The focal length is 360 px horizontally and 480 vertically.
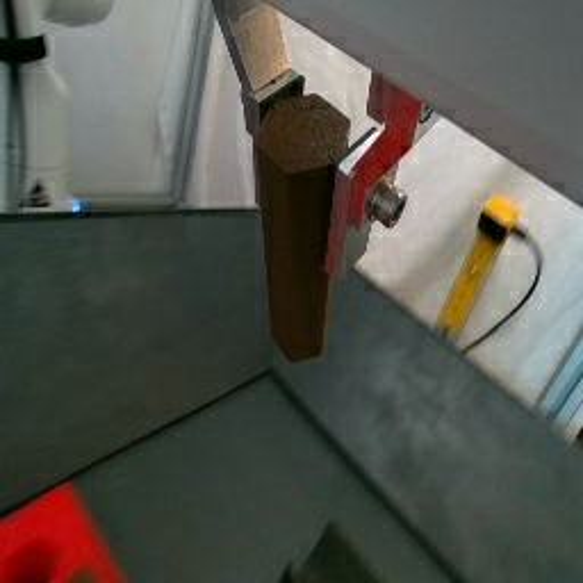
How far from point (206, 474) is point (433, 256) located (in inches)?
18.77

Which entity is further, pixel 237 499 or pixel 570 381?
pixel 570 381

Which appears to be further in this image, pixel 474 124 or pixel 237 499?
pixel 237 499

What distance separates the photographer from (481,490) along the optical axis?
47.2 centimetres

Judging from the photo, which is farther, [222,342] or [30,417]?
[222,342]

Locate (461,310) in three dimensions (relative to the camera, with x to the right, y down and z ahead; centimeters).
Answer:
(29.4, 2.1, 59.0)

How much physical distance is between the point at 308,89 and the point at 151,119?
457 millimetres

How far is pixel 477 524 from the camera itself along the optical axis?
45.9 centimetres

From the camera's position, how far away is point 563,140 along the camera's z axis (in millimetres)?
62

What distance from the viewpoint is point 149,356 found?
448mm

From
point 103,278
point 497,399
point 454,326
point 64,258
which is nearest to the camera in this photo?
point 64,258

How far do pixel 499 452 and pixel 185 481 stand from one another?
16.42 inches

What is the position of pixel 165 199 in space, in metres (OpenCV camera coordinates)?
(-0.346, -0.206, 1.031)

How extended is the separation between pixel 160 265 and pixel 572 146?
46.6cm

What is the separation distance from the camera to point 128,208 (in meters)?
0.92

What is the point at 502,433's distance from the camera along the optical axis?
492 millimetres

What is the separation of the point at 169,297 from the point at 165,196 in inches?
24.85

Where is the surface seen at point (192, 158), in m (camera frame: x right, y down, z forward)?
(-0.255, -0.282, 0.984)

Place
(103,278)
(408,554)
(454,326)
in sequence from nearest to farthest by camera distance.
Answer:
1. (103,278)
2. (408,554)
3. (454,326)

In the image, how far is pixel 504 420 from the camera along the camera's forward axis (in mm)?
497

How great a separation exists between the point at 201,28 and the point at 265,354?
0.66 m

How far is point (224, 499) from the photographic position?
419mm

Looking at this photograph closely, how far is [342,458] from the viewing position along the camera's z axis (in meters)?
0.53
